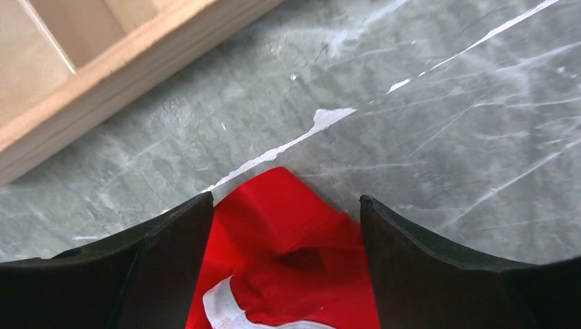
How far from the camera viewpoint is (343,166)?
15.8 centimetres

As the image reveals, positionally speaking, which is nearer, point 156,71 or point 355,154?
point 156,71

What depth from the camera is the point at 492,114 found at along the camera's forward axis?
0.15 metres

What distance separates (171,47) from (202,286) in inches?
4.52

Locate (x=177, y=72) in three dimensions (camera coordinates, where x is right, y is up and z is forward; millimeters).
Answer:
(-60, 46, 150)

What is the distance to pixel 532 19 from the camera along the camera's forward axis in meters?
0.13

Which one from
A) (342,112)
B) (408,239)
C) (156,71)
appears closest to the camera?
(408,239)

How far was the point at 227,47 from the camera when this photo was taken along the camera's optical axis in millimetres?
145

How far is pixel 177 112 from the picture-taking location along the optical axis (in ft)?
0.51

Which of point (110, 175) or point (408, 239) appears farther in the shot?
point (110, 175)

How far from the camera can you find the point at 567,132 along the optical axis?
0.480 feet

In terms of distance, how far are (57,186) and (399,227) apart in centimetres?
18.8

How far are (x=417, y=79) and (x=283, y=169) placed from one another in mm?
78

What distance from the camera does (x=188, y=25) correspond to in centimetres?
10.0

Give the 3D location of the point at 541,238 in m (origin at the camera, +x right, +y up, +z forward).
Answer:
(0.136, -0.042, 0.162)

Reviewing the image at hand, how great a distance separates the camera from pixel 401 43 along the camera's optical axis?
14.0cm

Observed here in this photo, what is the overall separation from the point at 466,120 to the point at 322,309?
122 mm

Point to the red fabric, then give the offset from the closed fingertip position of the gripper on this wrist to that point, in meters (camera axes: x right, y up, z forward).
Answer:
(288, 254), offset (0.002, -0.023, -0.012)
